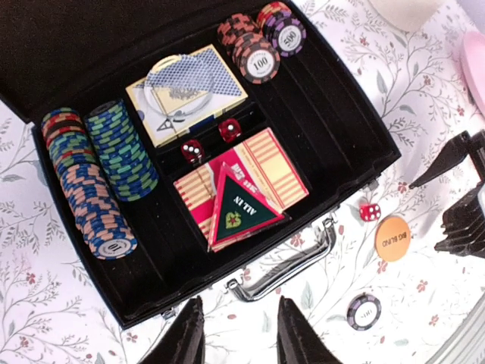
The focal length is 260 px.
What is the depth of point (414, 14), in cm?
23.7
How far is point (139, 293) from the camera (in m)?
0.193
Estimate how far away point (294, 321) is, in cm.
7.3
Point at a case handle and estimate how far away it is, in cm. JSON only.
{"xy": [285, 271], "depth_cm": 21.7}
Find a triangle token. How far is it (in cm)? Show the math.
Position in the image: (243, 211)
Opposite edges: (208, 241), (256, 187)
Span in pixels = sqrt((256 - 208)^2 + (241 - 187)^2) = 72 px
True span: about 5.6 cm
Depth = focal length * true span / span in pixels = 260 * 5.6 / 72 = 20.2 cm
